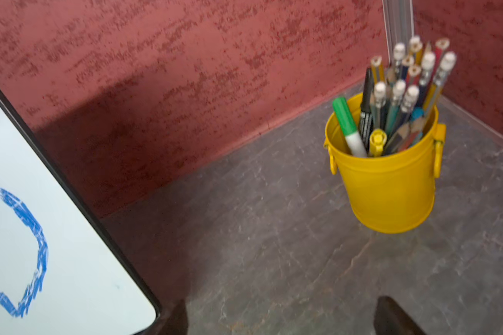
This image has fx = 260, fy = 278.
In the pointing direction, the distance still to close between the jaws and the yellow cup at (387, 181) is 136 mm.
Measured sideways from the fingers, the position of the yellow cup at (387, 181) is 93 mm right.
